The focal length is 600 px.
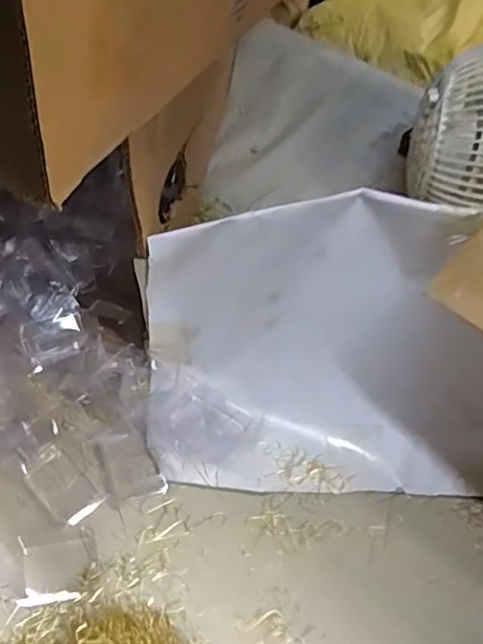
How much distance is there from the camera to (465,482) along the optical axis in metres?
0.66

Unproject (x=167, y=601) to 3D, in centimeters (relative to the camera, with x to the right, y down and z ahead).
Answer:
(-6.8, 26.2, 53.2)

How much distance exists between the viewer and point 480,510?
65.1 centimetres

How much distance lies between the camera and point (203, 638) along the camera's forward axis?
515 millimetres

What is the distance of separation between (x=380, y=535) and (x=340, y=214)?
31.6 cm

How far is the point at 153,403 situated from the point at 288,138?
1.578ft

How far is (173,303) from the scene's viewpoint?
602mm

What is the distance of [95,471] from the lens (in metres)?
0.60

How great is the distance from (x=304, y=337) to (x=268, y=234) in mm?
126

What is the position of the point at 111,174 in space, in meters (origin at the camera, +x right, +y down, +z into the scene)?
(-0.134, -0.147, 0.618)

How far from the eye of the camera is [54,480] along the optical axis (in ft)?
1.93

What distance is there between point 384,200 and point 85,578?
17.16 inches

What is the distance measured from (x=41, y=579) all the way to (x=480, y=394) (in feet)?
1.54

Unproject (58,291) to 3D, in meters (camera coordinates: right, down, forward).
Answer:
(-0.192, -0.031, 0.613)

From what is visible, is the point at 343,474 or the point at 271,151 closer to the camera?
the point at 343,474

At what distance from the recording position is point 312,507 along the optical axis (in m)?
0.62

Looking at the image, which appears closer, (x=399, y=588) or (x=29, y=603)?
(x=29, y=603)

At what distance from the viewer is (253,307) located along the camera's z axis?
627mm

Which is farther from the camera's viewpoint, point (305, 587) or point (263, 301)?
point (263, 301)

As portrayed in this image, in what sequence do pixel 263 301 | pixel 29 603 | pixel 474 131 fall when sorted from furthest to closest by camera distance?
pixel 474 131 > pixel 263 301 > pixel 29 603

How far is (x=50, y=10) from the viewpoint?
0.26 metres

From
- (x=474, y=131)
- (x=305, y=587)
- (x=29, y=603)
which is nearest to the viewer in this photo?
(x=29, y=603)

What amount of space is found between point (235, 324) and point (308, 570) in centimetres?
25.5
